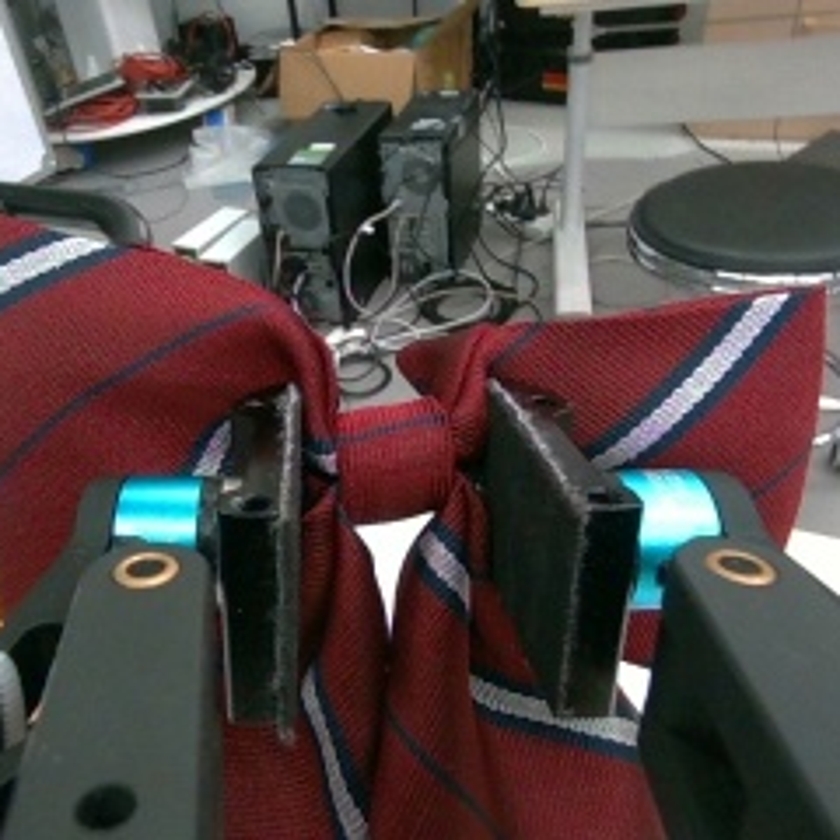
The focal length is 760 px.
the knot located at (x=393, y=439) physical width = 0.6 inches
